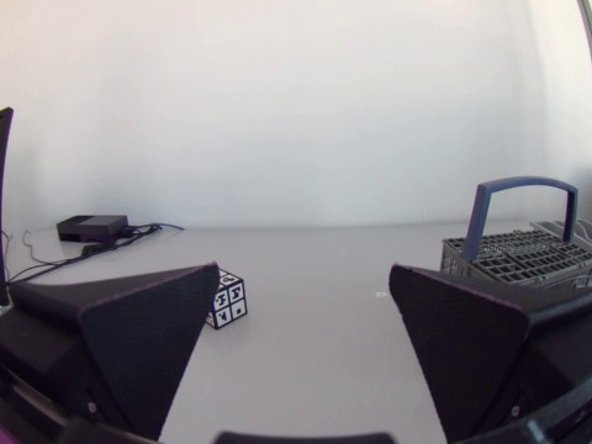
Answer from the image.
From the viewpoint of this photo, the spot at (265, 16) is 25.5 inches away.
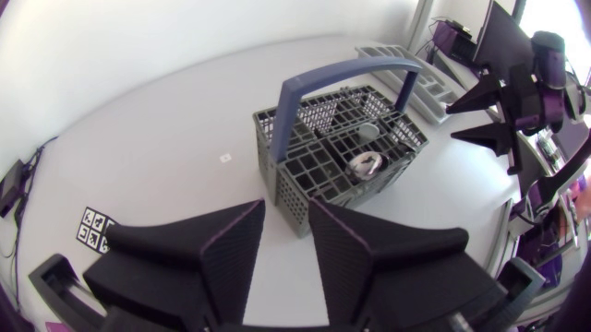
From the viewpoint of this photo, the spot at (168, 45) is 18.6 inches away.
